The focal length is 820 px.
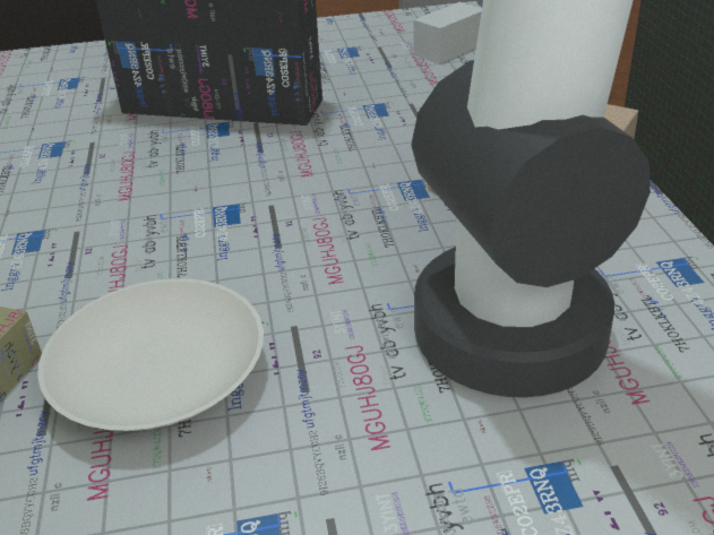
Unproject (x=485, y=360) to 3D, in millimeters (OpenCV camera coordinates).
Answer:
(72, 52, 457)

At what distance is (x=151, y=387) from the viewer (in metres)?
0.487

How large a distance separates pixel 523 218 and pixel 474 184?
0.030 metres

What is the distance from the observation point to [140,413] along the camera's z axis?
47.0cm

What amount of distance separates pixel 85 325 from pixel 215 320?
8.1 cm

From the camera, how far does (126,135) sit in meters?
0.762

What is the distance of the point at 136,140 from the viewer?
752 mm

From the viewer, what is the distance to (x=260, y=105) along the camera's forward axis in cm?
75.9

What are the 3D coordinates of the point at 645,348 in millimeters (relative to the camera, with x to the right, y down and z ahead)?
(176, 50, 501)

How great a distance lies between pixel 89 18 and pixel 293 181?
4.480 feet

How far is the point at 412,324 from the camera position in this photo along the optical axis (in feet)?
1.735

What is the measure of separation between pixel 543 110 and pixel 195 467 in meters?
0.260

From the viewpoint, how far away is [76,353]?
1.650ft

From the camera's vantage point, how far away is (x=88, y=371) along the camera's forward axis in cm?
49.8

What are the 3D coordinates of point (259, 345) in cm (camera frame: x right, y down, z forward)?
(-5.7, 4.6, 48.4)

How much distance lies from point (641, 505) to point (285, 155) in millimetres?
428

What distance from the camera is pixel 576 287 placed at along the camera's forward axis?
1.626 feet
